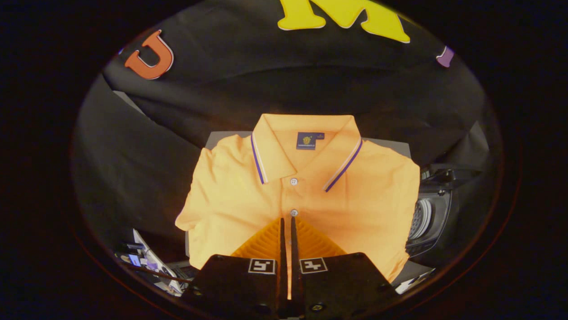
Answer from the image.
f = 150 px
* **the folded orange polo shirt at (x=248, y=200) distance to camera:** 7 in
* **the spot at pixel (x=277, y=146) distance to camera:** 8 in
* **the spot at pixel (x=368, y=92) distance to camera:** 17 in
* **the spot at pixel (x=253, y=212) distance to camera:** 7 in
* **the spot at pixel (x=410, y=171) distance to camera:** 6 in
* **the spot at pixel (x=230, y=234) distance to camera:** 7 in
